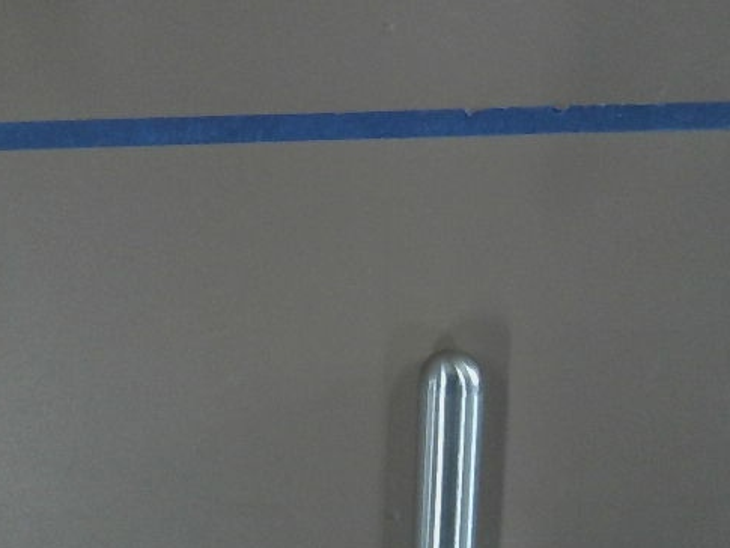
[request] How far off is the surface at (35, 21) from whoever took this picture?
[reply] 9.3 in or so.
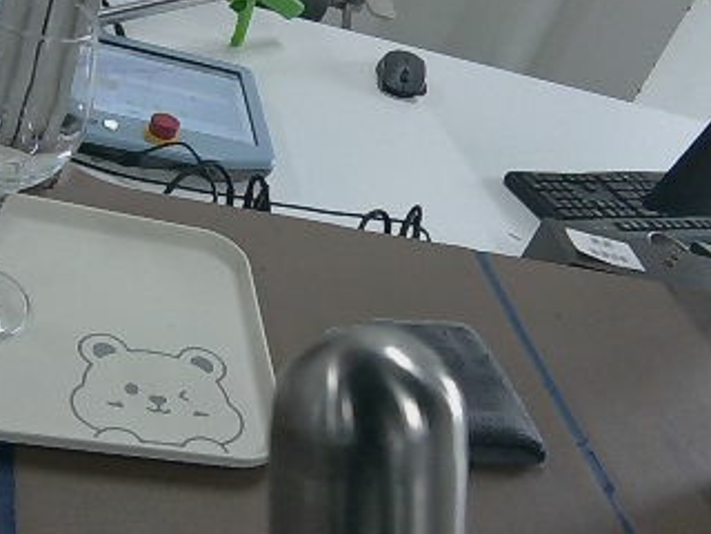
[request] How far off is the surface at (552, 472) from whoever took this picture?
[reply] 27.4 in or so.
